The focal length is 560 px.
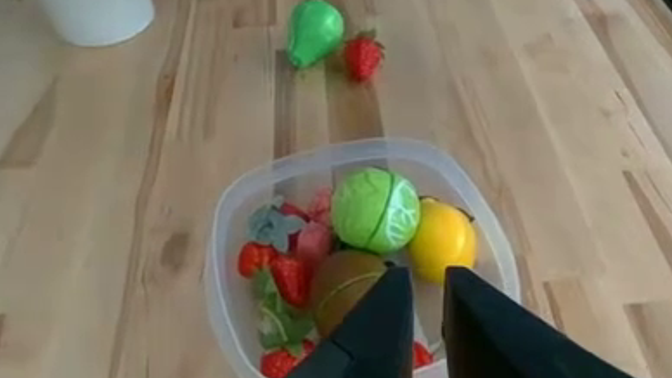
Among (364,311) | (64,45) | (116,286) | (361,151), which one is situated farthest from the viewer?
(64,45)

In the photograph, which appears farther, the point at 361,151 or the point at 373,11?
the point at 373,11

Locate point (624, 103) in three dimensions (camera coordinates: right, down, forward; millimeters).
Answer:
(260, -77, 487)

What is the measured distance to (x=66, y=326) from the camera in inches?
14.48

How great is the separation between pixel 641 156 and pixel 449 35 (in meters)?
0.225

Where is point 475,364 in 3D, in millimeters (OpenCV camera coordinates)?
(21, 26, 80)

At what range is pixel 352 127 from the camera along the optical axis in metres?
0.482

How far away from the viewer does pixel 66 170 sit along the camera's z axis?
0.463 meters

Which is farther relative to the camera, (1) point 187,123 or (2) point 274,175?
(1) point 187,123

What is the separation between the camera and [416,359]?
12.82 inches

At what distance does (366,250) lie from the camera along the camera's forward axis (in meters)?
0.339

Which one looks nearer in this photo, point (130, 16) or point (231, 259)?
point (231, 259)

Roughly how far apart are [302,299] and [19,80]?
15.00 inches

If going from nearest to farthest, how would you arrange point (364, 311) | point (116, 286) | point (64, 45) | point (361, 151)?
point (364, 311)
point (116, 286)
point (361, 151)
point (64, 45)

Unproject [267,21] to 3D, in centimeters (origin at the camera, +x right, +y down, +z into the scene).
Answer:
(-7.0, -17.5, 59.7)

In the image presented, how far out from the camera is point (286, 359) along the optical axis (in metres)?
0.334

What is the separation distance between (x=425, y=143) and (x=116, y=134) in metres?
0.261

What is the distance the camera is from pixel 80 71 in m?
0.552

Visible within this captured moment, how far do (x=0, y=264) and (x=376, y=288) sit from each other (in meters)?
0.395

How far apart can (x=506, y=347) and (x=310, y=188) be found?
13.78 inches

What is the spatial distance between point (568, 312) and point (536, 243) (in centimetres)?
5.7

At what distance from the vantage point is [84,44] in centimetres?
58.0

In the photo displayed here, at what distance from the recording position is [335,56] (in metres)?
0.551
